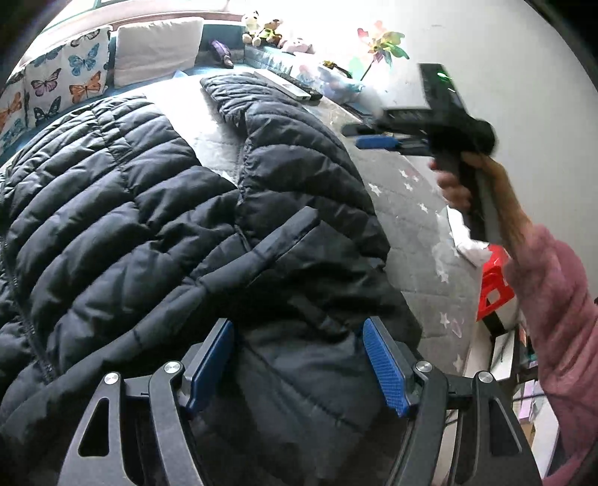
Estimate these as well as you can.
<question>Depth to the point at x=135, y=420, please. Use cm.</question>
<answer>5.1 cm.</answer>
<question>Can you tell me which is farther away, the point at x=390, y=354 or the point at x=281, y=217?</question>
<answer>The point at x=281, y=217.</answer>
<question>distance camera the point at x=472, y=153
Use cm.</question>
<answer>13.0 cm.</answer>
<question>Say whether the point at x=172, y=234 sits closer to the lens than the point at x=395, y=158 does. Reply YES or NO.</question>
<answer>YES.</answer>
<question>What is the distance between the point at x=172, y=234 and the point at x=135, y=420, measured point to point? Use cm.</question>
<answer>12.8 cm.</answer>
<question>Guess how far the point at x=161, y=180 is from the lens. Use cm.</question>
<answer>16.8 cm.</answer>
